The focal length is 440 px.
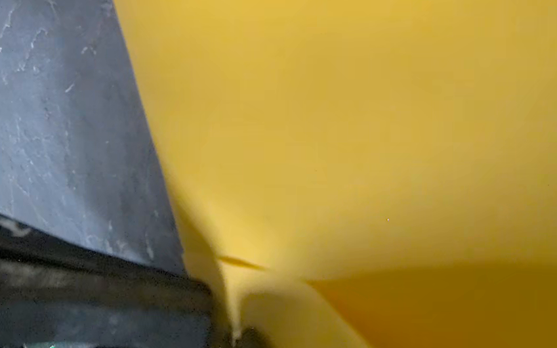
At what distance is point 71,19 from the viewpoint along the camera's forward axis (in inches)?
5.22

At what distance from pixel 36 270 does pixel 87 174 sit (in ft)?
0.241

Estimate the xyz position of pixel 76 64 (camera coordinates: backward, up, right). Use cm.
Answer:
(-13.9, 3.4, -6.8)

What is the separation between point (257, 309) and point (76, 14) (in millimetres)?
99

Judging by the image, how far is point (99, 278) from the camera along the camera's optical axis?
93 millimetres

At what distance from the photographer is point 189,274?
0.110 m

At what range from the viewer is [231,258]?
9.5cm

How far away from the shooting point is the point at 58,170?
0.183 metres

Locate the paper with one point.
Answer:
(452, 8)

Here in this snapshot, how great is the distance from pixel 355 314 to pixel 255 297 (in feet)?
0.081

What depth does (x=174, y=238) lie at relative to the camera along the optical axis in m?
0.118

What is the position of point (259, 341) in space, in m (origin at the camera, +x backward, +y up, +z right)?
(-0.092, -0.030, -0.004)

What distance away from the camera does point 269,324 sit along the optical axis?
89mm

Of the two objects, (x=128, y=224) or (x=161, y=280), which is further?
(x=128, y=224)

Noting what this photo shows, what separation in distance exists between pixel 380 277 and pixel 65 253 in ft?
0.223

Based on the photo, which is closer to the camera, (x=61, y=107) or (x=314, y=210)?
(x=314, y=210)

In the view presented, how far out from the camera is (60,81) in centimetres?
15.4
